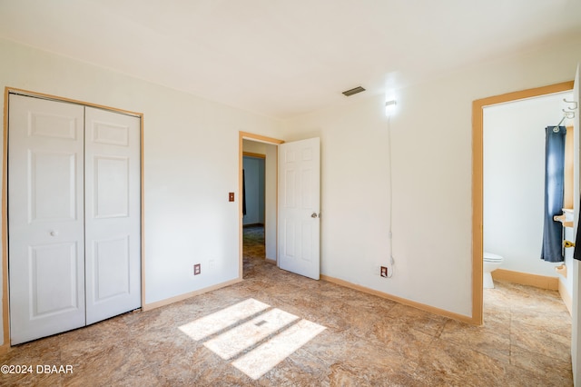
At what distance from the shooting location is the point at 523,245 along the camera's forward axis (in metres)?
3.22

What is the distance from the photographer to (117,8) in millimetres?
1555

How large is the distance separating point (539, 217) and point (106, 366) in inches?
189

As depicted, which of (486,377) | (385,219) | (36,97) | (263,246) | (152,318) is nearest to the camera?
(486,377)

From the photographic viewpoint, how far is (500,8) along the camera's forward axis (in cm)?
155

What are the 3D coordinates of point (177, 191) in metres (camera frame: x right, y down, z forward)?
(-1.29, -0.03, 2.78)

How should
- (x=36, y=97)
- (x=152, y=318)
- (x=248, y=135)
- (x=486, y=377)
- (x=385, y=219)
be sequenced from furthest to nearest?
1. (x=248, y=135)
2. (x=385, y=219)
3. (x=152, y=318)
4. (x=36, y=97)
5. (x=486, y=377)

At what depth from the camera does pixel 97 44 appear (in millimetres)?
1944

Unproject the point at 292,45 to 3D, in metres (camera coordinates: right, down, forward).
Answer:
(0.02, -1.19, 1.96)

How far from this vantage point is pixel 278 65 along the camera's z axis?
227 cm

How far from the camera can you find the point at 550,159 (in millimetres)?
2859

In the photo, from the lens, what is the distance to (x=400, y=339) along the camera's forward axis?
2.05 metres

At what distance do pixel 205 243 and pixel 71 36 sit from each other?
2243 millimetres

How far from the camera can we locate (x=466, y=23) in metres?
1.68

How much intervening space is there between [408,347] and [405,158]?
1810mm

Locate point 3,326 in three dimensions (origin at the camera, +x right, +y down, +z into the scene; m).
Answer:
(-2.19, 1.01, 1.85)

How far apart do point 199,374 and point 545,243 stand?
3.90 meters

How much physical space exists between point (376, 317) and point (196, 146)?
2.72 m

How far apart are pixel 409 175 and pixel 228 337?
7.85ft

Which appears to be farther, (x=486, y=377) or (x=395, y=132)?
(x=395, y=132)

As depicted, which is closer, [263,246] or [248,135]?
[248,135]

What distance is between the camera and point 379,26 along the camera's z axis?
67.6 inches

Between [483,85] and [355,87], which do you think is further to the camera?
[355,87]
